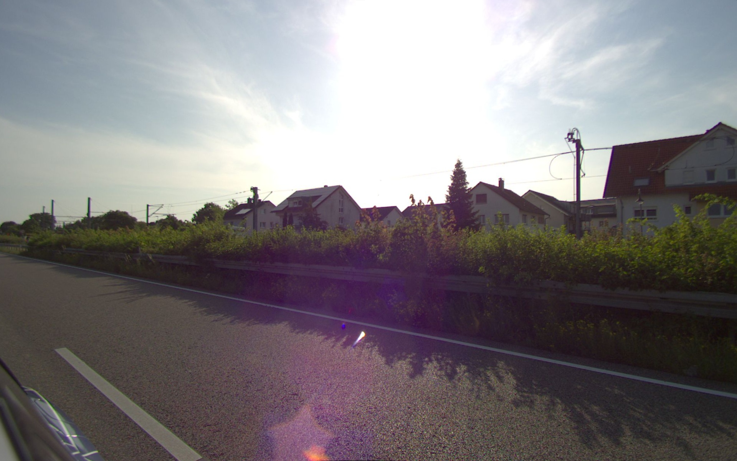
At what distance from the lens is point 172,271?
13.9 metres

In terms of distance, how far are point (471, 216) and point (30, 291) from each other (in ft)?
124

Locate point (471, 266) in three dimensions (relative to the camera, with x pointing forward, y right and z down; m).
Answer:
(6.34, 1.80, 0.59)

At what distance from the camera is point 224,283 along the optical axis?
1112 centimetres

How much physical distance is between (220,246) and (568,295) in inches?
396

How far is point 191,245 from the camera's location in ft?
42.6

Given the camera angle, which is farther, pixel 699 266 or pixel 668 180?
pixel 668 180

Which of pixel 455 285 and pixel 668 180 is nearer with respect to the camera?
pixel 455 285

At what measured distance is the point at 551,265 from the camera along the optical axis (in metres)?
5.85

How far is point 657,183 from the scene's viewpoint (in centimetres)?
3273

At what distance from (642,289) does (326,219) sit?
2319 inches

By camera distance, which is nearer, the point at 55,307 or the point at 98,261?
the point at 55,307

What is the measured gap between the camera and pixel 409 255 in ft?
23.5

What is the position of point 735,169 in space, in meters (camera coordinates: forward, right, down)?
(32.69, 31.82, -4.93)

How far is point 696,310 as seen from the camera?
14.5ft

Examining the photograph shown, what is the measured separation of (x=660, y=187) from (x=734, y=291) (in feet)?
115

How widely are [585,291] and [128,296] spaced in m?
10.0

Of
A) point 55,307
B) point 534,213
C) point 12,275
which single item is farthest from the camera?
point 534,213

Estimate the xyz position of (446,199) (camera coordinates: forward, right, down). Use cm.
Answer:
(4218, 923, -319)

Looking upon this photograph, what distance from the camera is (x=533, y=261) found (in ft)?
18.5

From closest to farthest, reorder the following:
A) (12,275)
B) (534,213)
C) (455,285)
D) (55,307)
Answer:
(455,285)
(55,307)
(12,275)
(534,213)

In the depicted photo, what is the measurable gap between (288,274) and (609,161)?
38.9 meters

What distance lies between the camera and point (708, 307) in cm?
438
